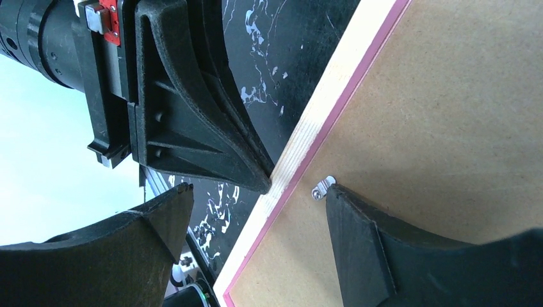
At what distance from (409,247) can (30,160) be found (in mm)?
534

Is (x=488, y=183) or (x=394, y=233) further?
(x=488, y=183)

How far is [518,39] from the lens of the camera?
0.088 meters

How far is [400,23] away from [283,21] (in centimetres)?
8.5

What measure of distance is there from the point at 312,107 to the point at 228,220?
0.584ft

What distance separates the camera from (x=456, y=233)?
10.9 centimetres

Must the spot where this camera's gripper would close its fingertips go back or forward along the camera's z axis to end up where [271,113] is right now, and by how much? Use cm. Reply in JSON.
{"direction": "forward", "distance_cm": 5.4}

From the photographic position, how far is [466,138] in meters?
0.103

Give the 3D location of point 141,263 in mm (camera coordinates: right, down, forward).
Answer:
(-43, 35, 90)

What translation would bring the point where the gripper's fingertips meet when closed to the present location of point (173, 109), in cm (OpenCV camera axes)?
(-4.6, -4.4, 0.4)

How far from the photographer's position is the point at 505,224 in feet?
0.320

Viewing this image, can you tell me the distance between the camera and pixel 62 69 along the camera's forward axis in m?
0.142

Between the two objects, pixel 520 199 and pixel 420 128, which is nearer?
pixel 520 199

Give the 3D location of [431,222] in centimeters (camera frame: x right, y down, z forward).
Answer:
(6.7, 2.8, 11.7)

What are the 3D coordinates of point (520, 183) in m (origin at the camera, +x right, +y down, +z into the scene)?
(0.084, 0.009, 0.093)

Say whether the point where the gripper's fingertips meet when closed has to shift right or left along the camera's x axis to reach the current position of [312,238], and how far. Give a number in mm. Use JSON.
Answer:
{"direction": "right", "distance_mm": 33}

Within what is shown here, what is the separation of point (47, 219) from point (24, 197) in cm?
6.2

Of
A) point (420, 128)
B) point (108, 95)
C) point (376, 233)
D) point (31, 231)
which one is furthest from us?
point (31, 231)

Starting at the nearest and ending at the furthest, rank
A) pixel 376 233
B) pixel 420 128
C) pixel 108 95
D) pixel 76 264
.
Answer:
pixel 76 264, pixel 376 233, pixel 420 128, pixel 108 95

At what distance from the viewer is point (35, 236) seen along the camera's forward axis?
0.493 meters

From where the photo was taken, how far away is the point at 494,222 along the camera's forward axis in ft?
0.327

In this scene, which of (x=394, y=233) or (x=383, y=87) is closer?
(x=394, y=233)

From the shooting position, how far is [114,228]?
0.083 m

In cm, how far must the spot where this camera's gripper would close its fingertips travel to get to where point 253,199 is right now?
9.2

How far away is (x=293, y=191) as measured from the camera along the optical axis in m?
0.178

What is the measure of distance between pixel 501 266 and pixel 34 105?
1.661 ft

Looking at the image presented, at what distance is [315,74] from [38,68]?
15.1 centimetres
